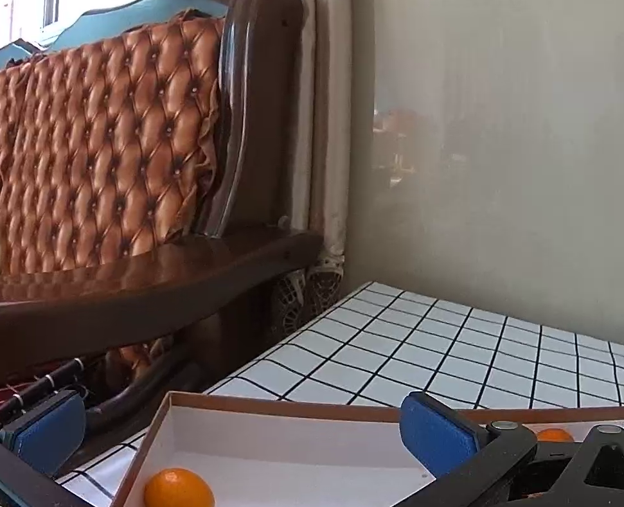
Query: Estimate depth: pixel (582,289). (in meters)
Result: Maybe 0.552 meters.
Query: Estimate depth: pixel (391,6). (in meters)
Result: Maybe 0.603 meters.
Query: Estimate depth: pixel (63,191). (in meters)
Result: Maybe 0.641 meters.
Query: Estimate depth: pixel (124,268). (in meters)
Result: Maybe 0.421 meters.
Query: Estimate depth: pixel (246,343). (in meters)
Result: Maybe 0.575 meters.
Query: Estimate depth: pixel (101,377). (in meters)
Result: Maybe 0.548 meters.
